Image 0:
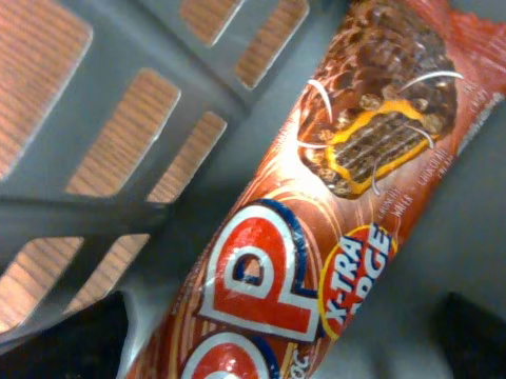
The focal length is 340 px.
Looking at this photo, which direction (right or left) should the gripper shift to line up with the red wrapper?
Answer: right
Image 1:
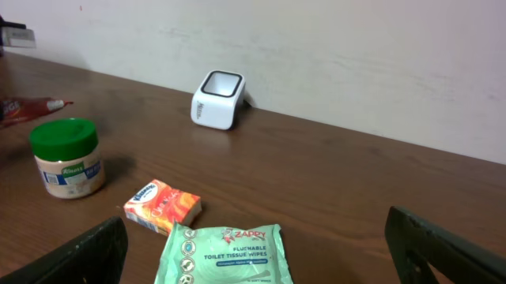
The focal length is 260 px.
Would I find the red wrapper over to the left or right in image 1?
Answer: left
